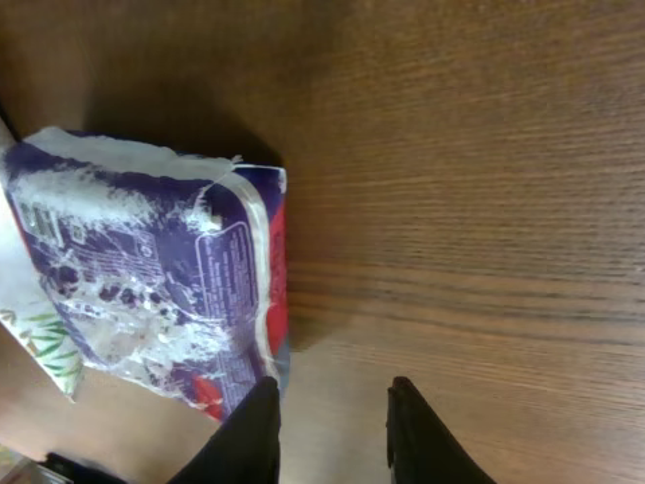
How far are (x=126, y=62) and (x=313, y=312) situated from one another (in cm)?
14.4

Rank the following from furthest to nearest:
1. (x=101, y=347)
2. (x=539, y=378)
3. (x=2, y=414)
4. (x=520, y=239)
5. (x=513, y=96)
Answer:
(x=2, y=414)
(x=101, y=347)
(x=539, y=378)
(x=520, y=239)
(x=513, y=96)

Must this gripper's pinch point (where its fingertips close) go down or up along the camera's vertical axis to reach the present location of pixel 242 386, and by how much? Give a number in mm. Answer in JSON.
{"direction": "down", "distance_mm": 25}

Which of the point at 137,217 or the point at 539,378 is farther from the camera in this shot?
the point at 539,378

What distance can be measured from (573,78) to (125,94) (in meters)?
0.18

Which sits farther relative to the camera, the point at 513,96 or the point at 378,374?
the point at 378,374

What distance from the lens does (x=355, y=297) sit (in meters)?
0.20

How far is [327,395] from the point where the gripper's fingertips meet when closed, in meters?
0.16

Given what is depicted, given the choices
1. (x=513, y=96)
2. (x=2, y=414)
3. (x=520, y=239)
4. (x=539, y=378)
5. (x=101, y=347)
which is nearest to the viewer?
(x=513, y=96)

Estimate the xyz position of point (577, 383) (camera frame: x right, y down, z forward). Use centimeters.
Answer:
(10.0, 5.6, 16.9)

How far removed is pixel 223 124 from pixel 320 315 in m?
0.10

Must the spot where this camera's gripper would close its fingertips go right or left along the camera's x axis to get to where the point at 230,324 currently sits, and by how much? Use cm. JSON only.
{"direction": "left", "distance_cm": 3.5}

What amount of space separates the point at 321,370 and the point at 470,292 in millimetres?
105

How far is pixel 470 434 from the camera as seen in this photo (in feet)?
0.69

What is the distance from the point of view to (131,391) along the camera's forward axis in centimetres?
38.8

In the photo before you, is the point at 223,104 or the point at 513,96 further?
the point at 223,104

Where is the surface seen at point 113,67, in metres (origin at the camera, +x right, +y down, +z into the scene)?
(-0.096, -0.080, 0.200)

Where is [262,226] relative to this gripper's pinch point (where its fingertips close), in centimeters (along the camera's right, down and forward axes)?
(-2.2, -4.0, 6.2)

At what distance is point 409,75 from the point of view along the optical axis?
0.460 ft

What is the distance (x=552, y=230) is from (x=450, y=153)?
4.2 centimetres

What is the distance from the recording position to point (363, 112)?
15.4 centimetres

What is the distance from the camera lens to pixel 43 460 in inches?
27.94

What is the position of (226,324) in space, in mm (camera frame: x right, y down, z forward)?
(-35, 31, 162)

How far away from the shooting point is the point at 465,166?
0.480 ft

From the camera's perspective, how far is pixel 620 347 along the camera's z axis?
0.15m

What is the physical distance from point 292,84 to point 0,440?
95.9 cm

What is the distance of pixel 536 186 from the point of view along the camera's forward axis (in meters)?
0.14
